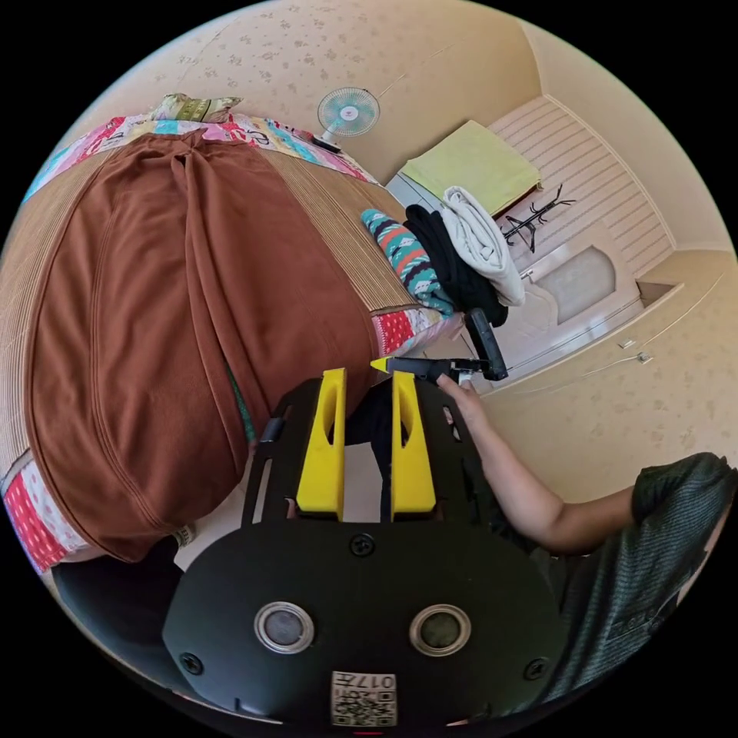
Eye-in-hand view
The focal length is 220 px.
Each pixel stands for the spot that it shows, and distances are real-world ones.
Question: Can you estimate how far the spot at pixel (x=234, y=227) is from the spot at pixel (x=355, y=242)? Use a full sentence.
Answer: The actual distance between the spot at pixel (x=355, y=242) and the spot at pixel (x=234, y=227) is close to 0.306 metres.

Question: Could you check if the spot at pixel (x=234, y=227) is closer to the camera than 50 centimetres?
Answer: Yep

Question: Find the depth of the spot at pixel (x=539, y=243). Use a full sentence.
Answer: The estimated depth of the spot at pixel (x=539, y=243) from the camera is 1.435 metres.

